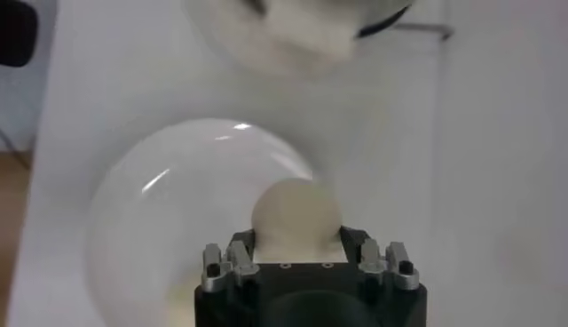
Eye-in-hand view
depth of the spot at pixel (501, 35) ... 441 mm
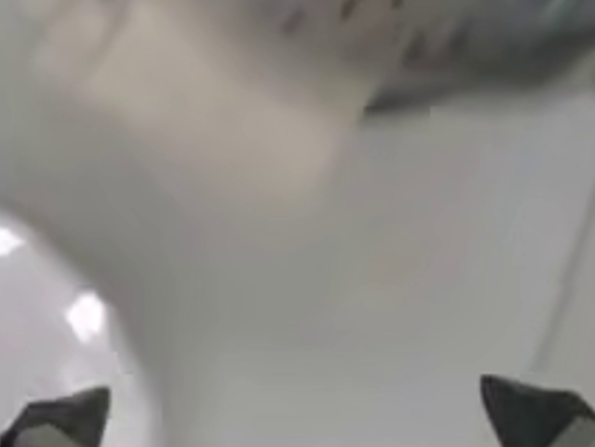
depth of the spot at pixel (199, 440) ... 481 mm
